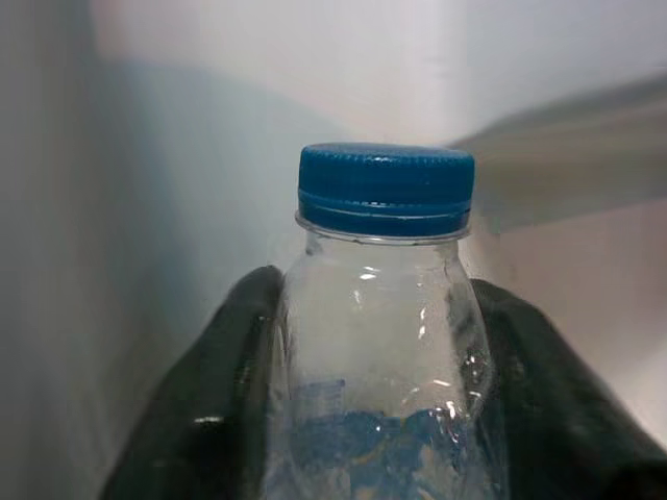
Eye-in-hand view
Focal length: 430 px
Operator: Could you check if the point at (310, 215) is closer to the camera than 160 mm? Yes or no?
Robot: Yes
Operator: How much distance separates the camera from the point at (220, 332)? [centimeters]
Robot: Roughly 7.3 cm.
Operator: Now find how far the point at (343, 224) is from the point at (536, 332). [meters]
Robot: My estimate is 0.038 m.
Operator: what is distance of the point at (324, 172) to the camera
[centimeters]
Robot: I'd estimate 7.2 cm.
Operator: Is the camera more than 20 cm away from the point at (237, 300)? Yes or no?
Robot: No
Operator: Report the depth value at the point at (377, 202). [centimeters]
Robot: Somewhere near 6.9 cm.
